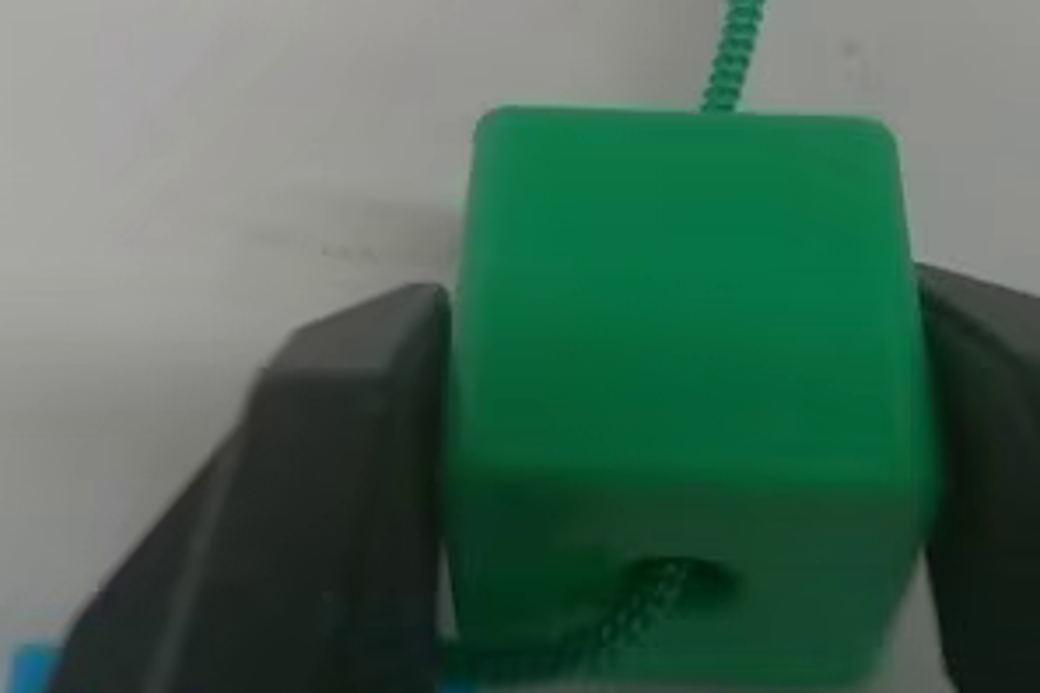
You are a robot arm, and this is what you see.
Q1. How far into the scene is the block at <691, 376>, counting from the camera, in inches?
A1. The block at <691, 376> appears at a camera distance of 3.2 in.

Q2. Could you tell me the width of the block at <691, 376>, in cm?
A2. The block at <691, 376> is roughly 2.8 cm across.

